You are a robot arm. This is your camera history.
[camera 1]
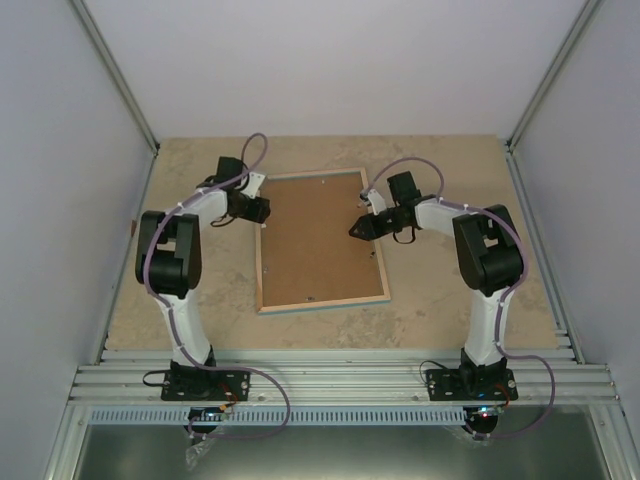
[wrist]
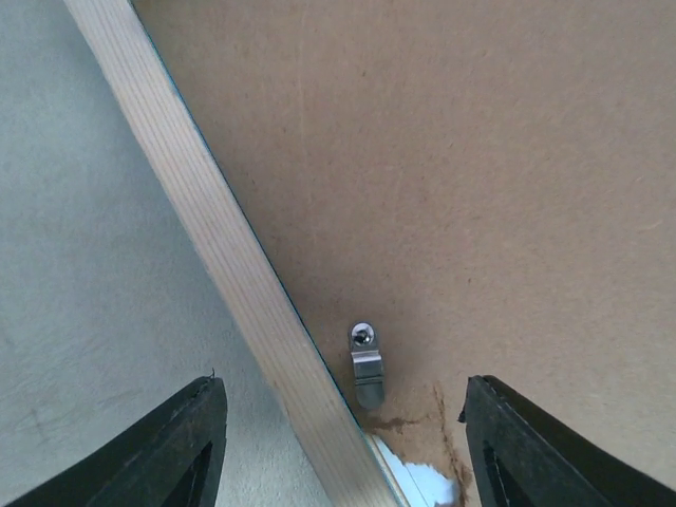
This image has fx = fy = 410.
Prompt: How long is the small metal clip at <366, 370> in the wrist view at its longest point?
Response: 25 mm

